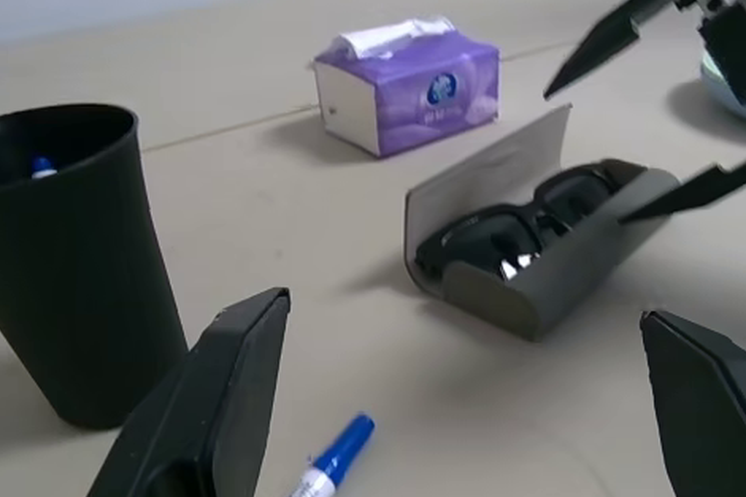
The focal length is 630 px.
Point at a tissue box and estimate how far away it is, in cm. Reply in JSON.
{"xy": [405, 83], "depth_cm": 46.1}
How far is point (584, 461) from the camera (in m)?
0.25
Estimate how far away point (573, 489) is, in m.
0.24
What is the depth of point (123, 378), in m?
0.26
